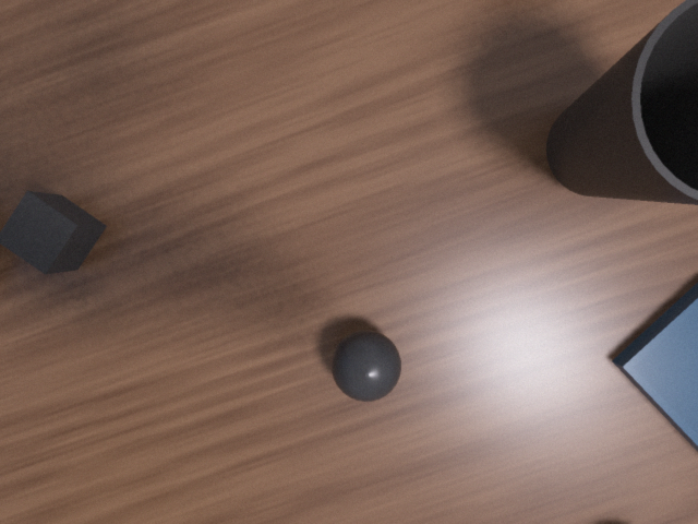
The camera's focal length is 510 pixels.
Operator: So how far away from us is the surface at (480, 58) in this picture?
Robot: 29.5 cm
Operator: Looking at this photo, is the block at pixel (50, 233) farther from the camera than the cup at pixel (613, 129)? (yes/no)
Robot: yes
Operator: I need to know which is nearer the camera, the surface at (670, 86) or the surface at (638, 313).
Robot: the surface at (670, 86)
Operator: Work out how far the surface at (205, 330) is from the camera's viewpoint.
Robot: 30.7 cm
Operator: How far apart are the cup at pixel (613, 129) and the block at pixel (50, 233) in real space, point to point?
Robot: 27.7 cm
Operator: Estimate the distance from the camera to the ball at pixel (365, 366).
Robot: 26.7 cm
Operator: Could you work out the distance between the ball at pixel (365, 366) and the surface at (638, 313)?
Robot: 17.0 cm
